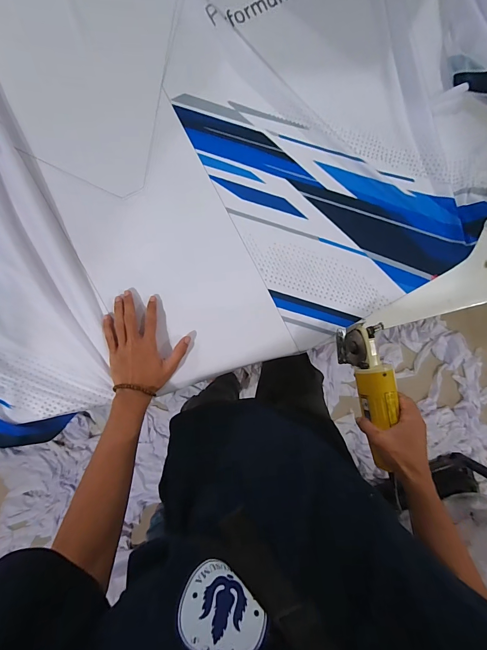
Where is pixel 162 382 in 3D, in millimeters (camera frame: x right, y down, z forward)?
(-139, 98, 539)

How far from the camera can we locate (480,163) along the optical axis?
612mm

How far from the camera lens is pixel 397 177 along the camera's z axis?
600 mm

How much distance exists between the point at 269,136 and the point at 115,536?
2.191ft

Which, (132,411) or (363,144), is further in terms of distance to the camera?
(363,144)

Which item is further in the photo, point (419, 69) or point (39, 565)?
point (419, 69)

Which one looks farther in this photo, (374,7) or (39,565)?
(374,7)

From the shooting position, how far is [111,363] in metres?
0.531

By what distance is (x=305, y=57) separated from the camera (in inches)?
22.33

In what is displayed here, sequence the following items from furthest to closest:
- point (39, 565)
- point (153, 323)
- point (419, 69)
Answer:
point (419, 69) → point (153, 323) → point (39, 565)

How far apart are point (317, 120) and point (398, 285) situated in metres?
0.339

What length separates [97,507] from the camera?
40.1cm

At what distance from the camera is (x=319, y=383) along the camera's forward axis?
0.793 meters

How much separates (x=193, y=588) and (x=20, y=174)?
60.9 centimetres

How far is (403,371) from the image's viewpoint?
4.789ft

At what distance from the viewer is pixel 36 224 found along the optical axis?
514 mm

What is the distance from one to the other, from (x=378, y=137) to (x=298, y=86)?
0.176m

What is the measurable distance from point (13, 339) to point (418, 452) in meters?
0.668

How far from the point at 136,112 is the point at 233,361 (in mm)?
462

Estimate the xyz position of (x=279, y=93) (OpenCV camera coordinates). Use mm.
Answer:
(64, -415, 564)

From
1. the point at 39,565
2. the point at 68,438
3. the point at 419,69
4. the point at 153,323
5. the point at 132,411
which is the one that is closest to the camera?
the point at 39,565

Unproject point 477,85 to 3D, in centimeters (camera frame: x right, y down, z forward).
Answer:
(44.3, -45.4, 59.6)

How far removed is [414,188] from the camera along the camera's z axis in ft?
1.983
